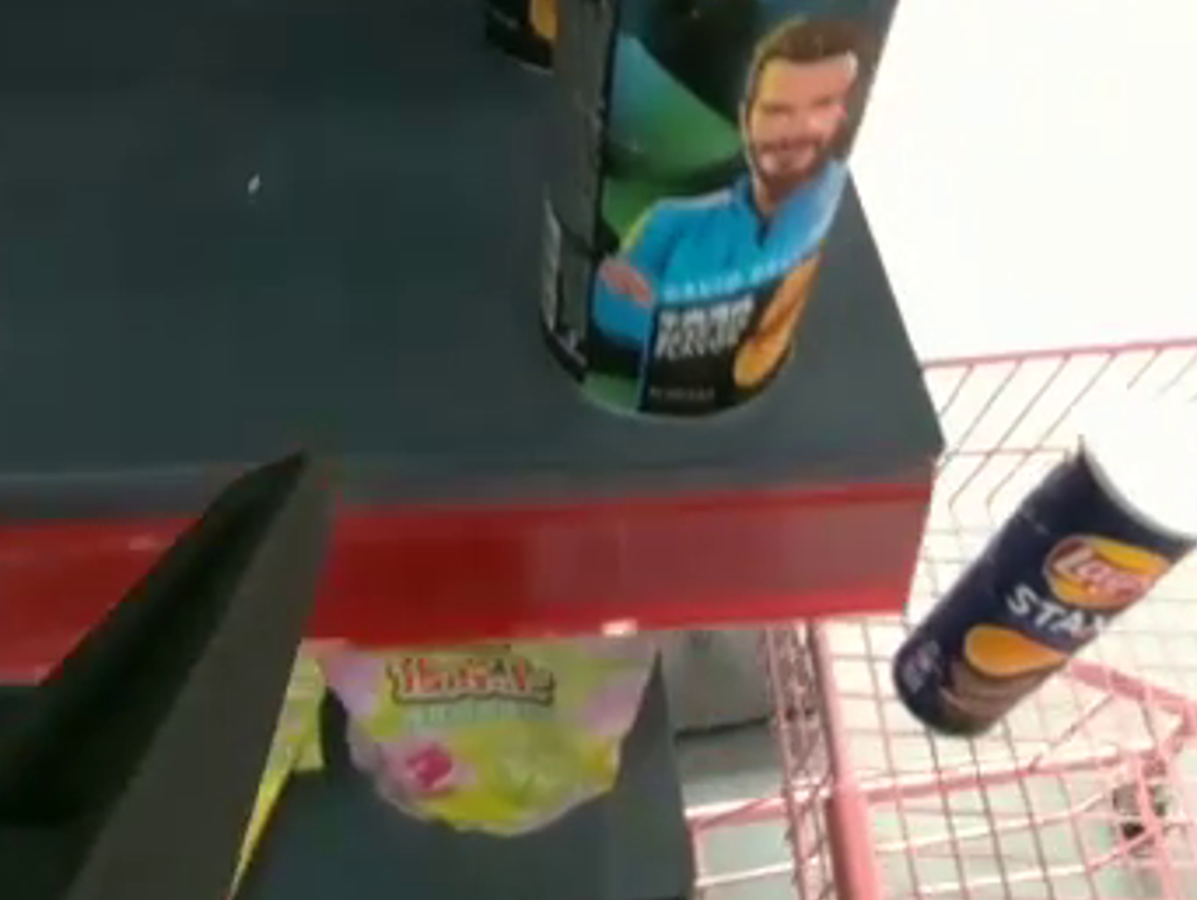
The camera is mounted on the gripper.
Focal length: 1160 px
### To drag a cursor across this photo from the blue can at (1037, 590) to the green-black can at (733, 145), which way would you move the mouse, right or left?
left

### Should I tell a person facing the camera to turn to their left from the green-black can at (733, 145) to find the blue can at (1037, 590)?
yes

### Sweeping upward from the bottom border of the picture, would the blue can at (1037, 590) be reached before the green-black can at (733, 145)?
yes

